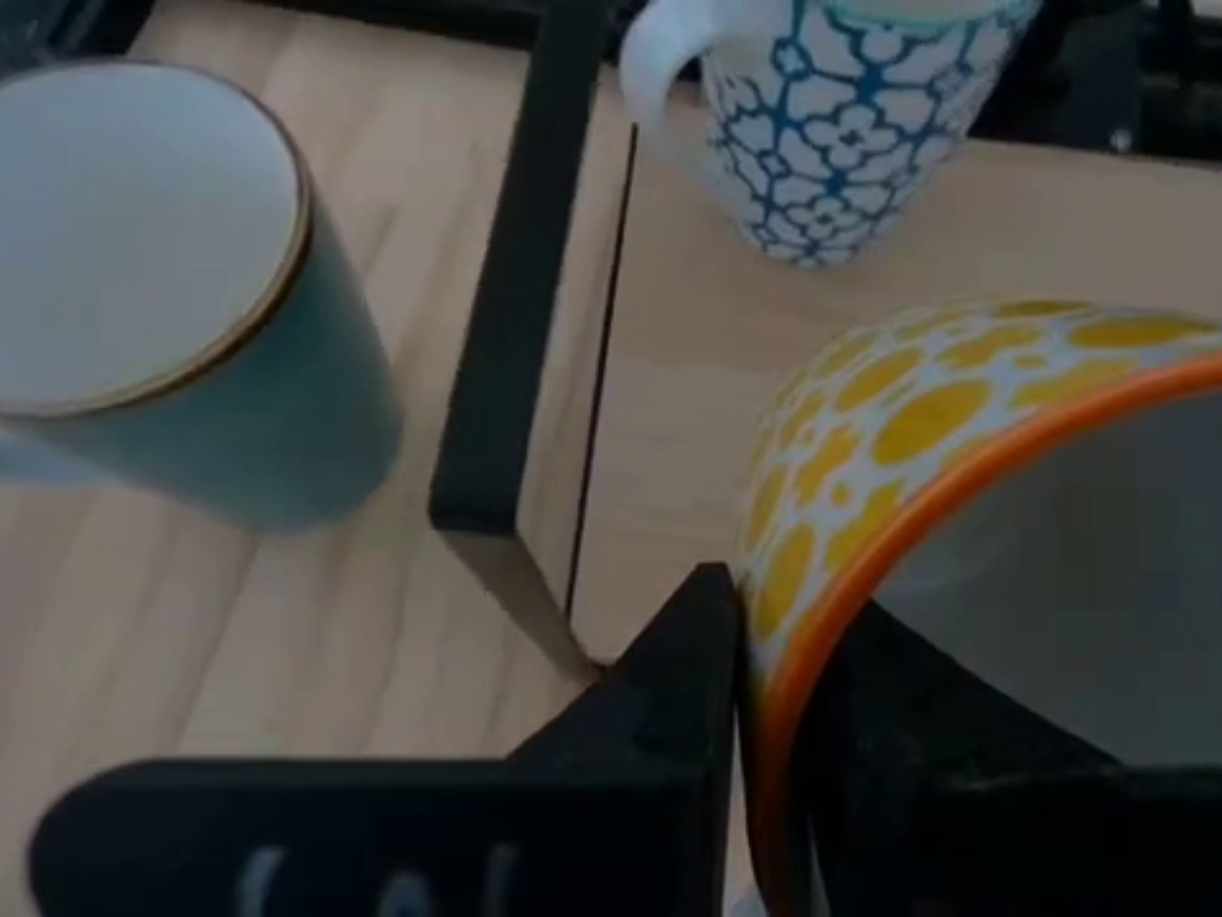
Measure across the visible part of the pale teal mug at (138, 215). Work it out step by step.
True size ≈ 10.2 cm
Endpoints: (138, 62), (138, 482)
Apparent size = 482 − 62 = 420 px
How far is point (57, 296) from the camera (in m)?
0.179
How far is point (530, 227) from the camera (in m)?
0.116
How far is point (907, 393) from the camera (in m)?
0.093
